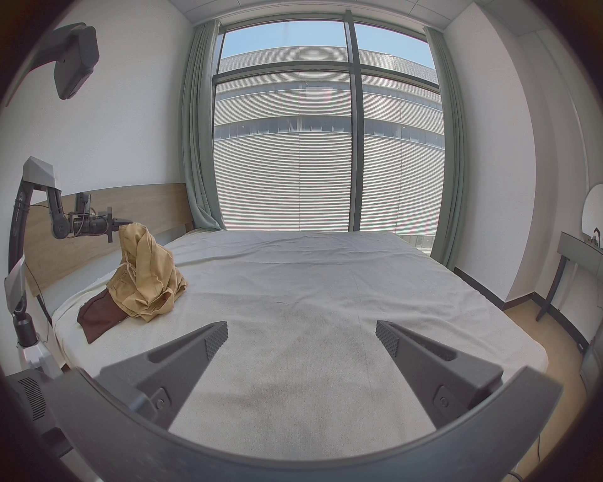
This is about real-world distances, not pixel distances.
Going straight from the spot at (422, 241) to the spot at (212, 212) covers 214 centimeters.
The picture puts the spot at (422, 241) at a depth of 147 centimeters.
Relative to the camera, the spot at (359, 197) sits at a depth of 139 centimeters.
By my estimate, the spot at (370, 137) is 124 centimeters from the camera.
